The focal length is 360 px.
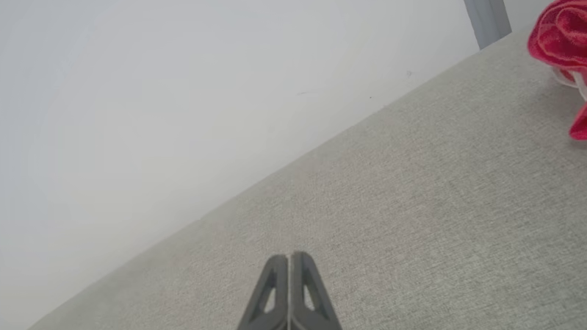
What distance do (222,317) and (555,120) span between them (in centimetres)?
28.2

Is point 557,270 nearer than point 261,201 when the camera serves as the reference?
Yes

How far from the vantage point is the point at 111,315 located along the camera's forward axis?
0.41 meters

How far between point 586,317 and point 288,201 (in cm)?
25.2

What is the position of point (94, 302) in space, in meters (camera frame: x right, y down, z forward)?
(-0.274, 0.189, 0.474)

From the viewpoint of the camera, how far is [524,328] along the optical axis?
16.2 centimetres

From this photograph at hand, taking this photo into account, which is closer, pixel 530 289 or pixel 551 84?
pixel 530 289

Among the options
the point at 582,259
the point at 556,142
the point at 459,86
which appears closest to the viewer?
the point at 582,259

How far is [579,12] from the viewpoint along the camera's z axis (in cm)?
20.7

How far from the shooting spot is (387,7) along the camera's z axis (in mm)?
567

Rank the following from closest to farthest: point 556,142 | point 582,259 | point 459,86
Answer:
point 582,259 < point 556,142 < point 459,86

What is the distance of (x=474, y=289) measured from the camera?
18.9 centimetres

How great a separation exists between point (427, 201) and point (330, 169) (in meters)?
0.13

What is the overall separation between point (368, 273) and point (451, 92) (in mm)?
209

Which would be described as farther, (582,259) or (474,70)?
(474,70)

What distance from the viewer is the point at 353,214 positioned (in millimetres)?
288

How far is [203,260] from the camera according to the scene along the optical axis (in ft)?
1.22

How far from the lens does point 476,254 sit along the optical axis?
203 millimetres

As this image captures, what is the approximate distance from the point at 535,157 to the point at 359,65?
0.39m

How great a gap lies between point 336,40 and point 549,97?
35.2cm

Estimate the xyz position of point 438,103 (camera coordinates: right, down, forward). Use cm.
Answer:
(13.6, -5.6, 35.0)

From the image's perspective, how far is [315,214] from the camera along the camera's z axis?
318 mm

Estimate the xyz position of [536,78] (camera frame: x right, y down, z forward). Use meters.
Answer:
(0.196, -0.069, 0.302)
